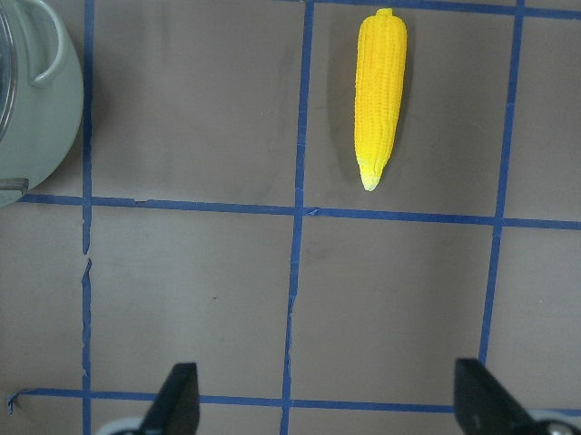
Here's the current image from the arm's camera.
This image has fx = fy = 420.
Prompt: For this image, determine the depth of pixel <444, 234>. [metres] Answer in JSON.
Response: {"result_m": 0.498}

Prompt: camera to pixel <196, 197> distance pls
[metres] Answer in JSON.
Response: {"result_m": 0.488}

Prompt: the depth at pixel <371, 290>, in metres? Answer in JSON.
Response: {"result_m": 0.504}

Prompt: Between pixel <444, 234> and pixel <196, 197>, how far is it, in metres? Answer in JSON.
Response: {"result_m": 0.294}

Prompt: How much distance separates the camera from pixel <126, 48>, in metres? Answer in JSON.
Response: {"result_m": 0.468}

